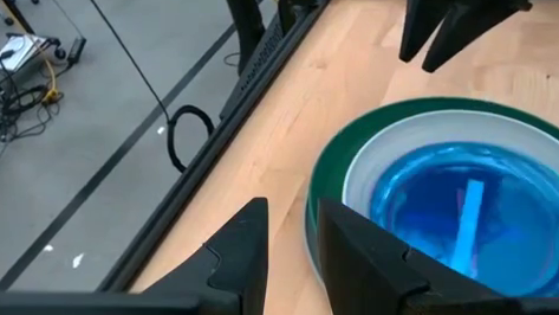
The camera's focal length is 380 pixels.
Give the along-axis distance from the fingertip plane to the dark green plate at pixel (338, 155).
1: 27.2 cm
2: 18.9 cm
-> 1
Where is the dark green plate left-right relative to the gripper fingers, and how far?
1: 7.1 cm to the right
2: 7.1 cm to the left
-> 1
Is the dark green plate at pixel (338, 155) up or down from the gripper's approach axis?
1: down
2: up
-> 1
